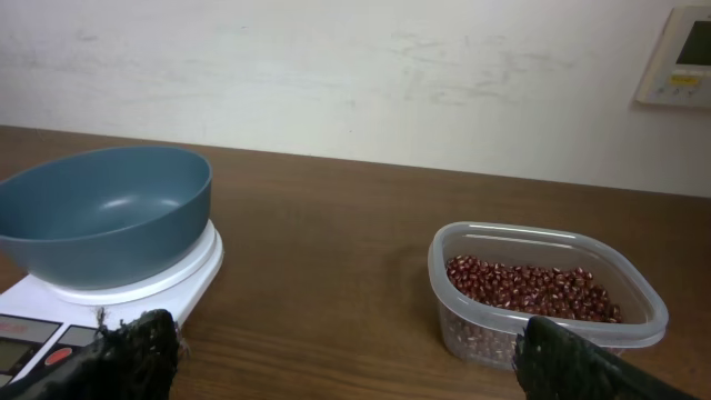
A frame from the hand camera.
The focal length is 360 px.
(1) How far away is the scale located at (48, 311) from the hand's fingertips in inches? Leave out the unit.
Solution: 12.2
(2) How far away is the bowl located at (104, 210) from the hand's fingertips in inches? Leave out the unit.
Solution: 14.5
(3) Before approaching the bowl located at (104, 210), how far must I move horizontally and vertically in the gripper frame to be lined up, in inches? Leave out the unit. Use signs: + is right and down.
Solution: [-10.0, 3.5]
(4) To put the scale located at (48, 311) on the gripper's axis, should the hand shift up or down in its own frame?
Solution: down
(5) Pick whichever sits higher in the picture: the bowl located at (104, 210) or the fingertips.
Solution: the bowl located at (104, 210)
